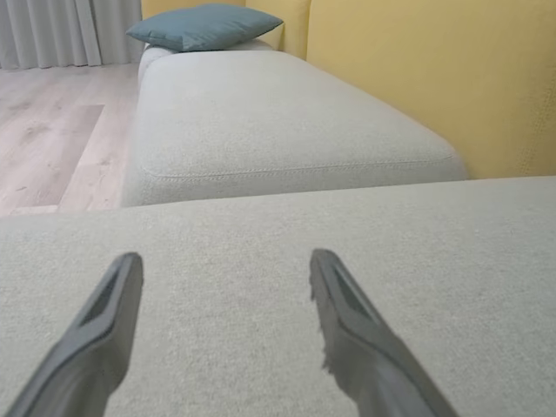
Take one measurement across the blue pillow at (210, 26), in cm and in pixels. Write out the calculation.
Physical size ≈ 65.2 cm
Edge pixels: (127, 32), (281, 22)
Size in pixels = √((281 - 127)² + (32 - 22)²) = 154 px
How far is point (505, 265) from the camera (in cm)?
32.9
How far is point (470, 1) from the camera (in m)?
0.715
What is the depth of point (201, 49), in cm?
157.8
